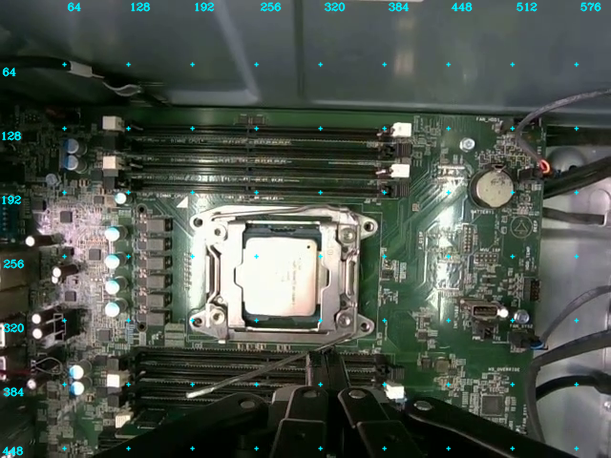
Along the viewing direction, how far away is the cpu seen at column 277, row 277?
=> 8.0 in.
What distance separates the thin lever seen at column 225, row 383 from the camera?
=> 8.2 in.
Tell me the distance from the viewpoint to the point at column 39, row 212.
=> 8.3 in.
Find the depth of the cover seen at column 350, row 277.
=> 8.0 in.
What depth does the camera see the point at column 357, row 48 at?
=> 5.3 in.
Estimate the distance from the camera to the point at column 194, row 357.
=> 8.3 in.
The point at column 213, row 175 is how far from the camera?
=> 8.1 in.
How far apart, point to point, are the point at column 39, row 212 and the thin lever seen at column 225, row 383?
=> 5.6 in.
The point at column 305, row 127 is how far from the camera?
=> 8.1 in.
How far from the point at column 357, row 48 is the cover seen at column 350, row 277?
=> 4.5 in.
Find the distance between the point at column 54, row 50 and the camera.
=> 5.9 in.
